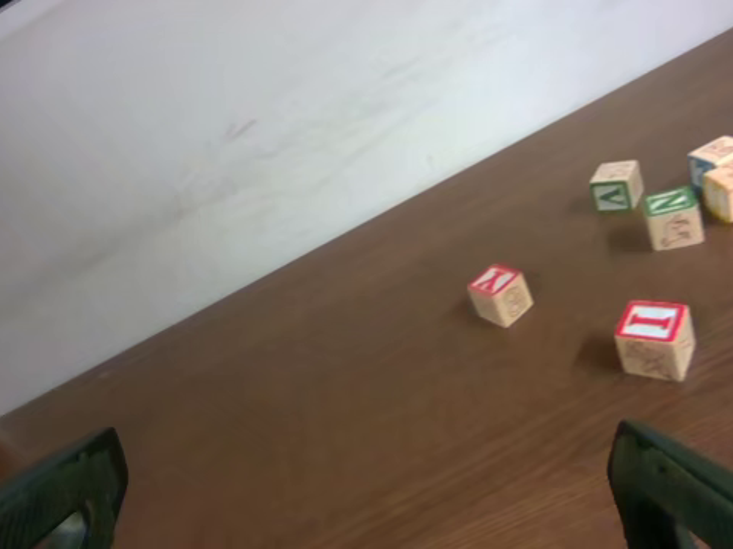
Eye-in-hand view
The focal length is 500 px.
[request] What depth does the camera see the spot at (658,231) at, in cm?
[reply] The camera is separated from the spot at (658,231) by 34cm.
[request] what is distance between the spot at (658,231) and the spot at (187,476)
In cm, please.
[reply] Measured in 3D, the distance from the spot at (658,231) to the spot at (187,476) is 40cm.
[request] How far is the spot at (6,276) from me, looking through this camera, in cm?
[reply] The spot at (6,276) sits 60cm from the camera.
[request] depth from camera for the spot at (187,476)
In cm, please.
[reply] The spot at (187,476) has a depth from the camera of 39cm.
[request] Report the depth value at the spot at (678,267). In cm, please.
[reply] The spot at (678,267) sits 33cm from the camera.
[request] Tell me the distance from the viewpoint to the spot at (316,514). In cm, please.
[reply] The estimated depth of the spot at (316,514) from the camera is 30cm.
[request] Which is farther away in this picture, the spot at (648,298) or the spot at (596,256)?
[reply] Between the spot at (596,256) and the spot at (648,298), the one that lies farther from the camera is the spot at (596,256).
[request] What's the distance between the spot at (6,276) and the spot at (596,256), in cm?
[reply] Taking depth into account, the spot at (6,276) and the spot at (596,256) are 66cm apart.
